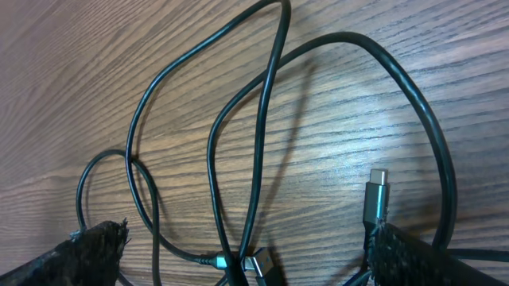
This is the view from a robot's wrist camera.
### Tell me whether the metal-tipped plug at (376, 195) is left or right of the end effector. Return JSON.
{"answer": "right"}

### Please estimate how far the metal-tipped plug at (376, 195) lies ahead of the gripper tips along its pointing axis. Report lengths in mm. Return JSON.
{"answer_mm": 40}

